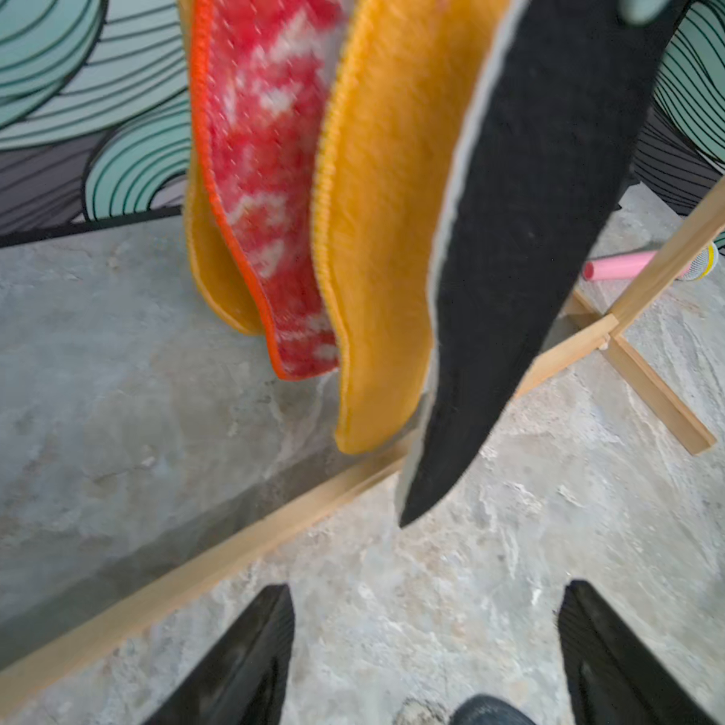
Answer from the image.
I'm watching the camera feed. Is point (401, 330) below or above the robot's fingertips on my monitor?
above
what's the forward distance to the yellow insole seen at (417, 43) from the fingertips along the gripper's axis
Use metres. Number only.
0.062
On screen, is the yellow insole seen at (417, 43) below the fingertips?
no
